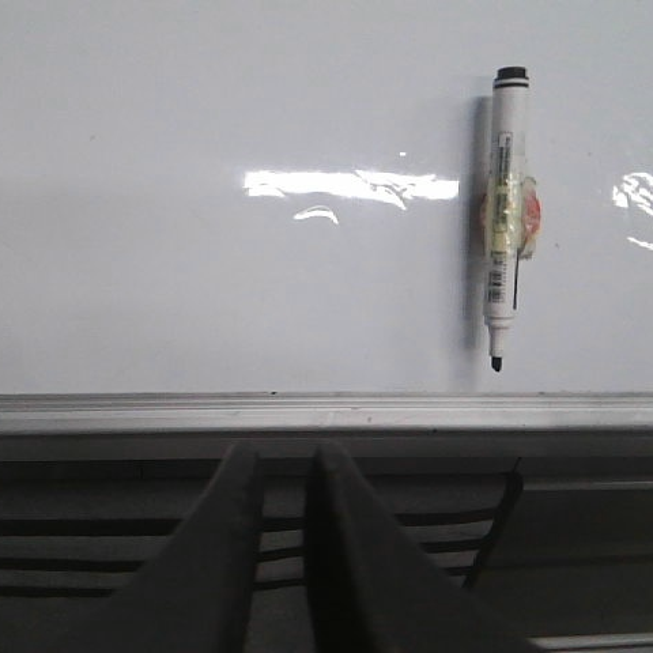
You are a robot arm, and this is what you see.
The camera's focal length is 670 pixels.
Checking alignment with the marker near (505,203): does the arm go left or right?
It's right for the marker near (505,203).
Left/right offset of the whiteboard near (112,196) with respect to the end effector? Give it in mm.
From here, 77 mm to the left.
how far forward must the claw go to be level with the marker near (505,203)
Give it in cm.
Roughly 20.0 cm ahead of the tips.
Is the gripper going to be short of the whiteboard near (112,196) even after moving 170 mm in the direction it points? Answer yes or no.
yes
